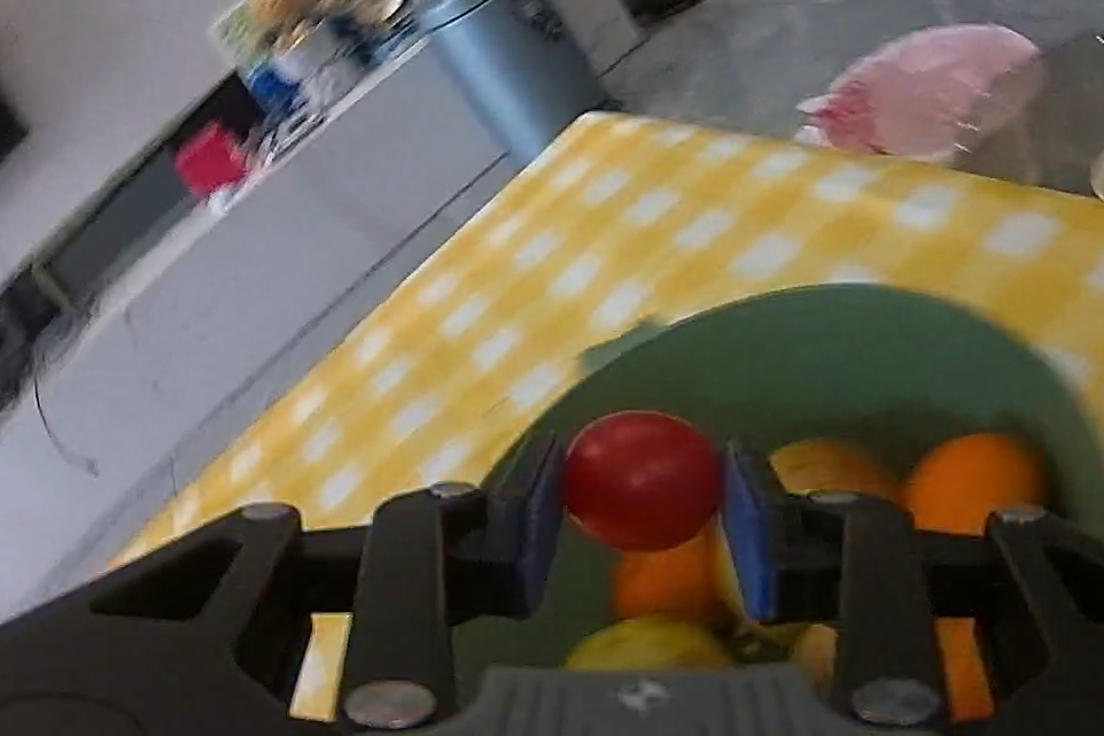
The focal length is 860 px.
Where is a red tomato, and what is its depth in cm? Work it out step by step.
Location: (642, 481)
Opposite edges: (642, 411), (642, 550)
Size in the image = 550 - 411 = 139 px
True size ≈ 2.3 cm
Depth = focal length * true size / size in the image = 860 * 2.3 / 139 = 14.2 cm
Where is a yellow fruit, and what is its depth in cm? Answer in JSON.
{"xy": [654, 642], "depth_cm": 21.3}
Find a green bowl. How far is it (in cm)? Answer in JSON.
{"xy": [896, 372], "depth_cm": 24.5}
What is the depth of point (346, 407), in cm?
50.0
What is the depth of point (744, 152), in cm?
49.2
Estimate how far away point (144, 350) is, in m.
1.455
